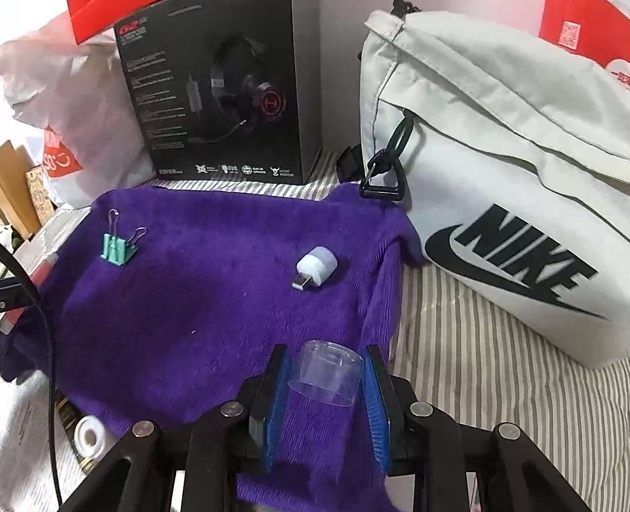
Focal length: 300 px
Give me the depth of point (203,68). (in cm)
Depth: 23.3 cm.
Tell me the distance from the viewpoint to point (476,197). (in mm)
I'd estimate 157 mm.
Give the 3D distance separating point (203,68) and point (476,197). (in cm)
That's roughly 26.6 cm.
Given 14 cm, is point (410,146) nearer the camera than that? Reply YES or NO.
NO
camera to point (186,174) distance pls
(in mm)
It's about 343 mm away.
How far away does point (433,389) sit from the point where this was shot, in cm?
Depth: 16.4 cm.
